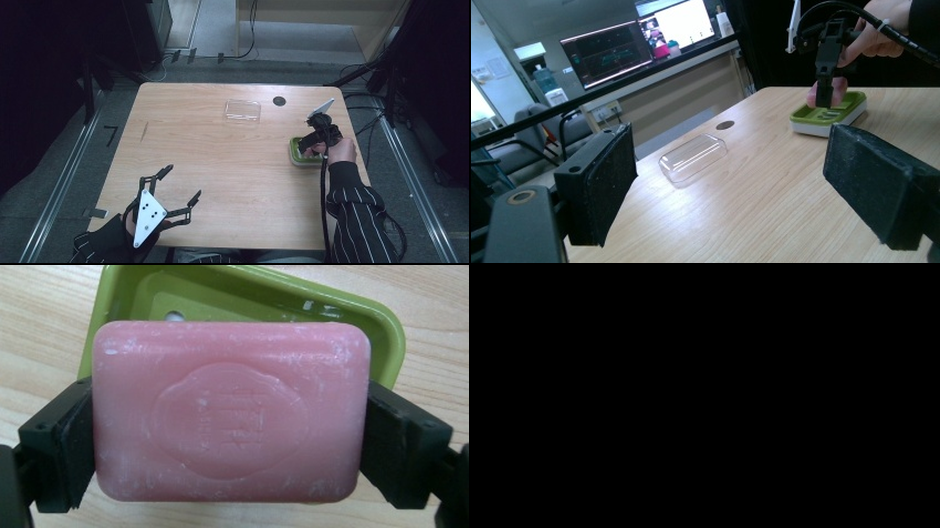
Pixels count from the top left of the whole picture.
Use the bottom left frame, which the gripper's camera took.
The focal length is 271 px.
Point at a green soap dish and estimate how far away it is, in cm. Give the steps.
Pixel: (254, 282)
Opposite edges: (94, 306), (395, 315)
Apparent size = √((395 - 94)² + (315 - 306)²) = 301 px
Physical size ≈ 11.8 cm
Depth = focal length × physical size / apparent size = 271 × 11.8 / 301 = 10.6 cm
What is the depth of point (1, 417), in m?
0.149
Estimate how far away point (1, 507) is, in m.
0.046
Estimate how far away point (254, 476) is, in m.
0.071
